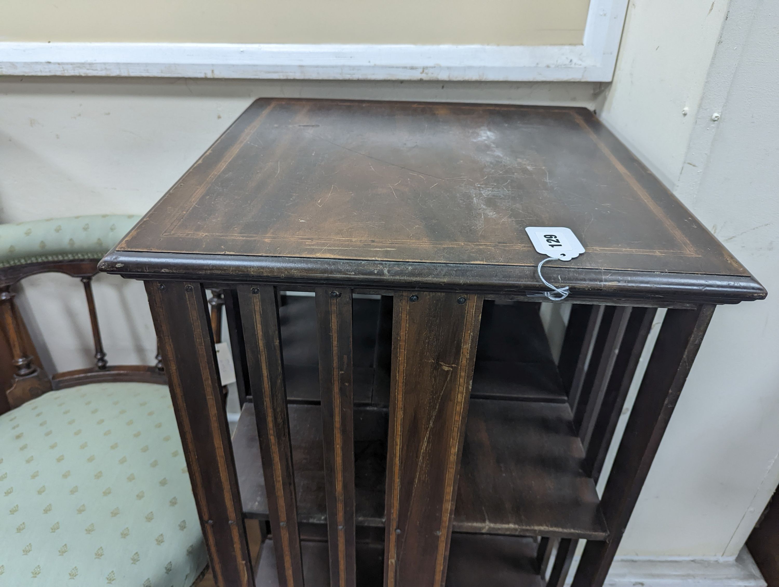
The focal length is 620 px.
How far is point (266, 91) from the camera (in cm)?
81.3
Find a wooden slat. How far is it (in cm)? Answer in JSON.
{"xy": [618, 387], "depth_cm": 57.6}
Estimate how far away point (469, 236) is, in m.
0.464
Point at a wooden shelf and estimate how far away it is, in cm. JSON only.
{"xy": [488, 483], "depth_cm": 59.3}
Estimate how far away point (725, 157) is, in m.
0.574
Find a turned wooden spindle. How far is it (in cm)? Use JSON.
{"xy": [94, 324], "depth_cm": 87.0}
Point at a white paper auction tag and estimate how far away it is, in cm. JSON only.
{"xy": [555, 242], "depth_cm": 45.7}
